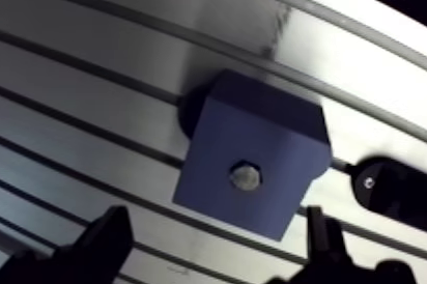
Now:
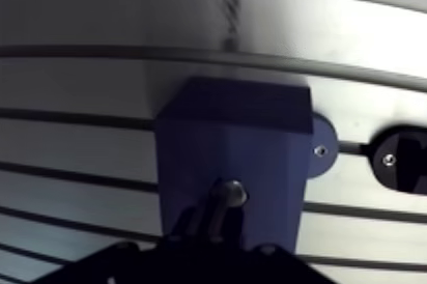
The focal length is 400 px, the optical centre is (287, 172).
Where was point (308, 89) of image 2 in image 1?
[321, 108]
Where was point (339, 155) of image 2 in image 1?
[329, 169]
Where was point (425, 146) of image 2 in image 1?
[401, 179]
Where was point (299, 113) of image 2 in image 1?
[317, 126]
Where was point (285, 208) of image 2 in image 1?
[287, 200]
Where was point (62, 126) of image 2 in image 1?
[90, 78]
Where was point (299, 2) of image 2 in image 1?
[334, 35]
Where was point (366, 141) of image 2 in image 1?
[353, 162]
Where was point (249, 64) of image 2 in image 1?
[277, 74]
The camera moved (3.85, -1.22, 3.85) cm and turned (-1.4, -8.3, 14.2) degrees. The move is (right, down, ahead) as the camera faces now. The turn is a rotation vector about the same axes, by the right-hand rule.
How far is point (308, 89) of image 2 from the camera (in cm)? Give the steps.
Same point in image 1: (321, 108)
Lens distortion: small
Corrected for the turn = (321, 108) rotated by (1.4, 8.3, -14.2) degrees = (362, 83)
Disparity in x = 362 - 308 = 54 px
Pixels from centre = 362 - 287 = 75 px
Depth = (focal length × move right - pixels from centre × move ahead) / disparity = (400 × 3.85 - 75 × 3.85) / 54 = (1540 - 288.75) / 54 = 1251.25 / 54 = 23.2 cm
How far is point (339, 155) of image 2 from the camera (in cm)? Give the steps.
Same point in image 1: (329, 169)
Lens distortion: small
Corrected for the turn = (329, 169) rotated by (1.4, 8.3, -14.2) degrees = (385, 141)
Disparity in x = 385 - 339 = 46 px
Pixels from centre = 385 - 287 = 98 px
Depth = (focal length × move right - pixels from centre × move ahead) / disparity = (400 × 3.85 - 98 × 3.85) / 46 = (1540 - 377.3) / 46 = 1162.7 / 46 = 25.3 cm
